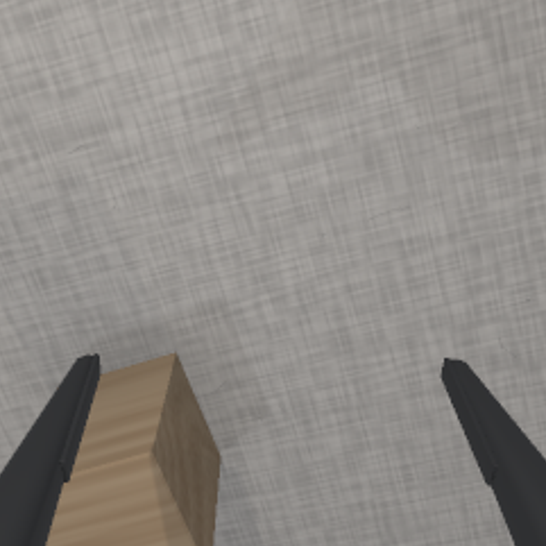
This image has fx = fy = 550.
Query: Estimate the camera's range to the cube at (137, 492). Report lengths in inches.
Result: The cube at (137, 492) sits about 8.1in away.
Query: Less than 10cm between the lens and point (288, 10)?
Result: No
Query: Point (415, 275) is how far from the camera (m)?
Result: 0.236m from the camera.
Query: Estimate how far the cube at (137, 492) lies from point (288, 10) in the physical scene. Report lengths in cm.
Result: Just about 17.7cm.
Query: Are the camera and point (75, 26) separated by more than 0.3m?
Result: No
